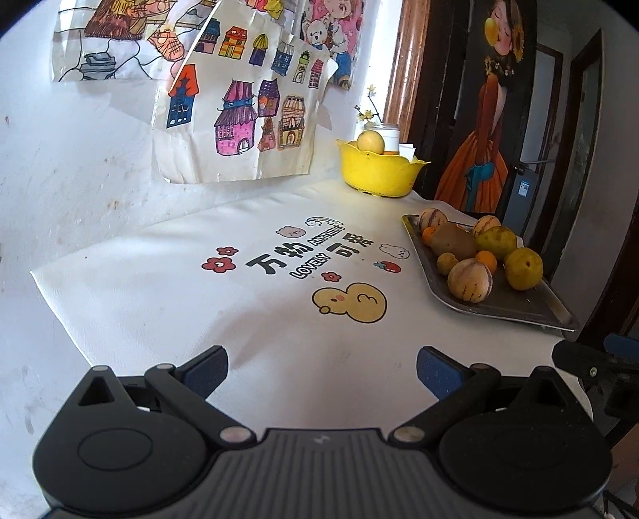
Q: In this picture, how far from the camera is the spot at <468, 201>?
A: Depth: 1130 millimetres.
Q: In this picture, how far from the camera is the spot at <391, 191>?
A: Depth: 603 millimetres.
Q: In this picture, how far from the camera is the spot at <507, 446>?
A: Depth: 47 millimetres.
